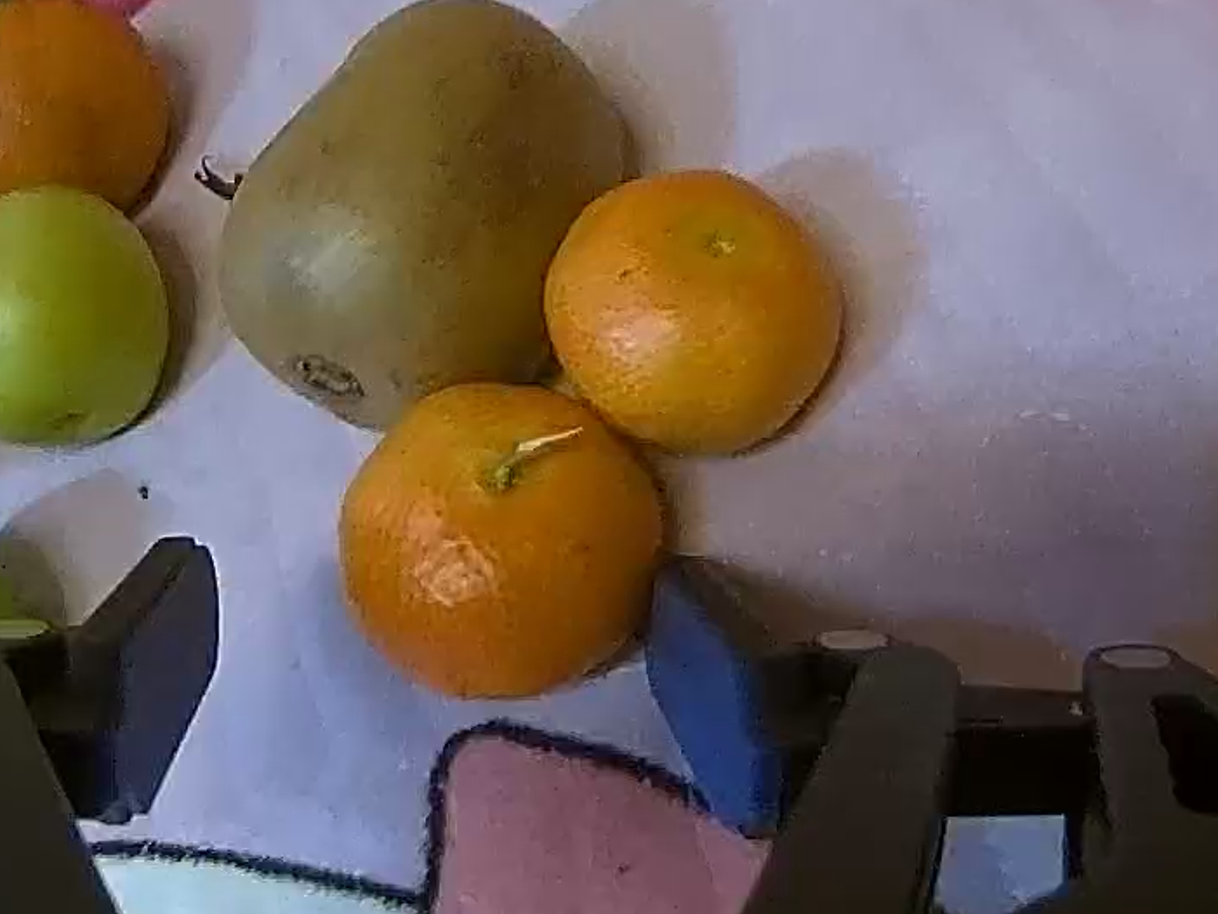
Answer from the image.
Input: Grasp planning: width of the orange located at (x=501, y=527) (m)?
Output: 0.041 m.
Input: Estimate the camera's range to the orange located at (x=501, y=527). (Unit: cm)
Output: 15.4 cm.
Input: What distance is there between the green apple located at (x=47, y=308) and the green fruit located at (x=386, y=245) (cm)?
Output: 8.0 cm.
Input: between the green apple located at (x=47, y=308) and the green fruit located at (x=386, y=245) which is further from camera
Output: The green apple.
